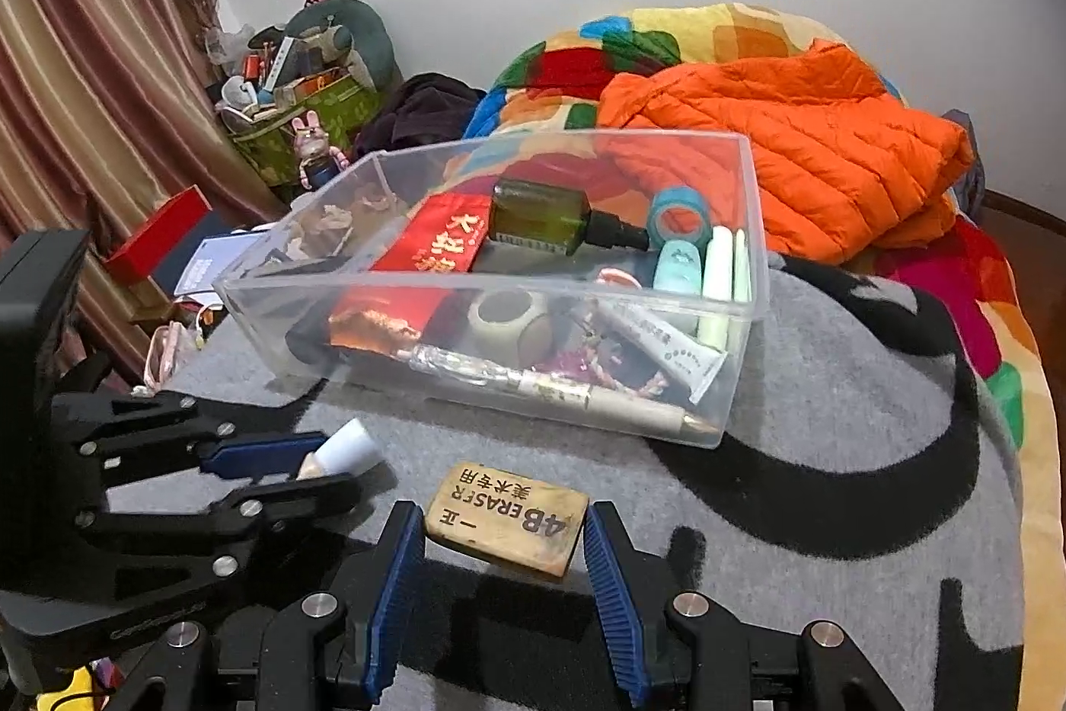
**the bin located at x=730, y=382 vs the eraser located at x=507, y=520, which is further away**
bin

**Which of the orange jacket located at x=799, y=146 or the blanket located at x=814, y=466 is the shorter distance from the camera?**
blanket

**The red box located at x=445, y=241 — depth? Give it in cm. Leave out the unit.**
25.9

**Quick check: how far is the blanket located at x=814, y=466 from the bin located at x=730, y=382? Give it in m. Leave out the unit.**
0.058

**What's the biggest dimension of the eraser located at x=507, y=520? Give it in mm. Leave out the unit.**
40

